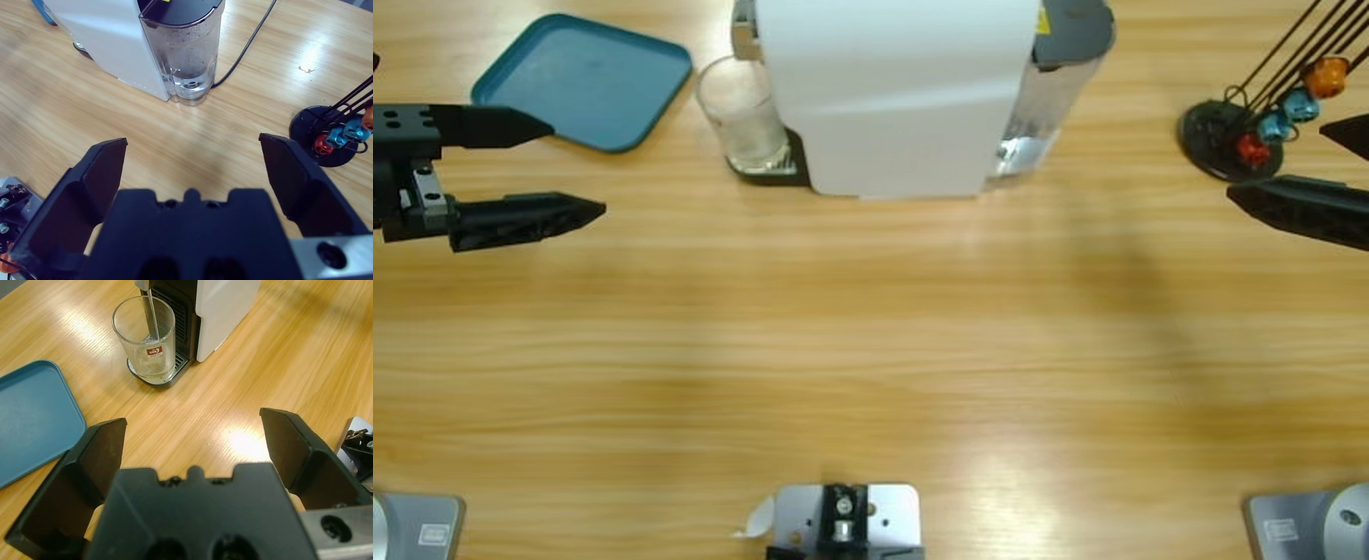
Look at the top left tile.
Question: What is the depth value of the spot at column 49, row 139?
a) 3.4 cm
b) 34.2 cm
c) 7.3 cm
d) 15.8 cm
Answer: b

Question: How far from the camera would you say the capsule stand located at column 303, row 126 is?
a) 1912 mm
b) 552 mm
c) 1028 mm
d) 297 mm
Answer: d

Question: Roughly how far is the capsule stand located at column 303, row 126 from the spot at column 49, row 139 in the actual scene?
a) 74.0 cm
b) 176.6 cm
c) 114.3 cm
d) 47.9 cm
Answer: d

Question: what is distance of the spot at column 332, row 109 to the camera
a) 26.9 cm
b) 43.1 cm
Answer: a

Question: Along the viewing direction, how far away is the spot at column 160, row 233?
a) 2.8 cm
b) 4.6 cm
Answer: b

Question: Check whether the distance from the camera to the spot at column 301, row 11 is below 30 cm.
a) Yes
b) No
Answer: b

